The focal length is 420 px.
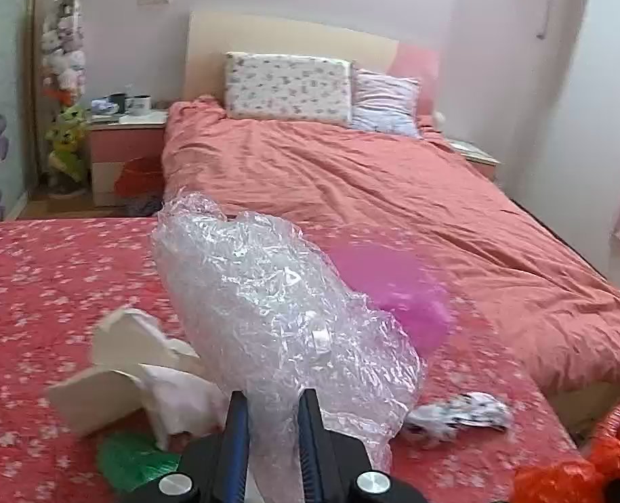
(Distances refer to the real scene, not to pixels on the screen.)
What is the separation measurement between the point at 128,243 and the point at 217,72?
1.903 metres

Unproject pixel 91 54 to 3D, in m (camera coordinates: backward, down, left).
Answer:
(-1.876, -1.119, 1.149)

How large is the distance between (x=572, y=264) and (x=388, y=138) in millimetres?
1157

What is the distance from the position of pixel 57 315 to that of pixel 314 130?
1.795 m

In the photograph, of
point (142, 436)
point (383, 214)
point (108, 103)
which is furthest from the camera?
point (108, 103)

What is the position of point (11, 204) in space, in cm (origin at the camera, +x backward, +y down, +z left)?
(-174.2, -29.3, 151.3)

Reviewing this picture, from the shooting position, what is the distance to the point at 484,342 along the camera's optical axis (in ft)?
1.246

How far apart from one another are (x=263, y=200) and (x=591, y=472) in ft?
3.554

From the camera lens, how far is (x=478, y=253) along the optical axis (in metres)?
1.175

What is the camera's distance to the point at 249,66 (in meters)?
1.972

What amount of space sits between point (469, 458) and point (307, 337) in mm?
205

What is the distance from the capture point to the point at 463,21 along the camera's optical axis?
91.02 inches

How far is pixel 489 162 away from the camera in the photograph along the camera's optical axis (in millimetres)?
2449

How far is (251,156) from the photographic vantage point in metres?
1.539

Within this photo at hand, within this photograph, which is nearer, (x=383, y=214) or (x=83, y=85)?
(x=383, y=214)

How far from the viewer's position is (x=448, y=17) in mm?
2278

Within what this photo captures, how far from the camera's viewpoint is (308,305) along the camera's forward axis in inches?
5.79

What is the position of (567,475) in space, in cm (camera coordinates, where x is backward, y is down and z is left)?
(-16.4, 10.9, -13.8)

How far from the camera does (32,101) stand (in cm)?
182.1

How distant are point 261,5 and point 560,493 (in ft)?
7.889

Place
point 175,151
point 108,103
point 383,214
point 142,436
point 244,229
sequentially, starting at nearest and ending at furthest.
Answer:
point 244,229
point 142,436
point 383,214
point 175,151
point 108,103

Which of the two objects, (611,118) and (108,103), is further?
(611,118)
